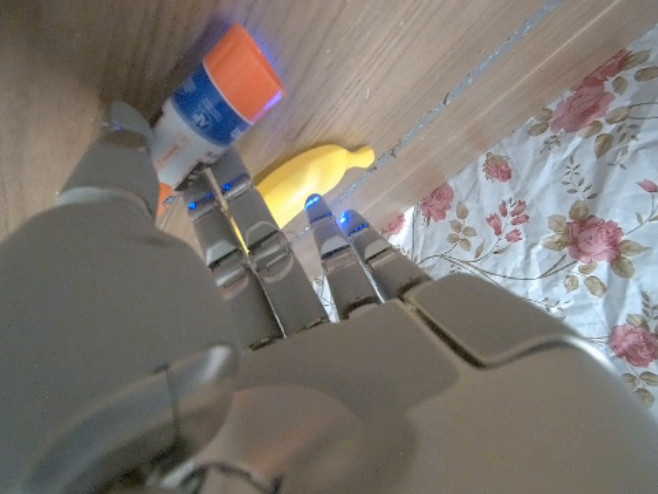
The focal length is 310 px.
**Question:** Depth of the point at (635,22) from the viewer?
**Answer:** Approximately 34.7 centimetres.

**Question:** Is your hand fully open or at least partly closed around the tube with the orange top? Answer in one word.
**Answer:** Closed

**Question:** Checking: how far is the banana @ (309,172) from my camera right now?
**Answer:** It's about 21.4 centimetres away.

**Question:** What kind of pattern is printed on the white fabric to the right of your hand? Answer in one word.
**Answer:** Floral

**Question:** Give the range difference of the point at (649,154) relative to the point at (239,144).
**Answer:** It's 20.1 centimetres deeper.

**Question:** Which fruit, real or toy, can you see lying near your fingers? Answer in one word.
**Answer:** Banana

